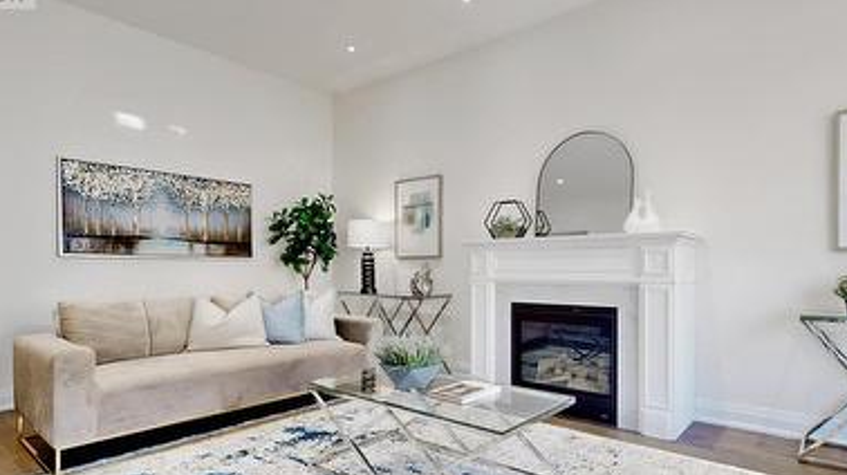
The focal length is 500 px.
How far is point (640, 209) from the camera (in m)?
3.434
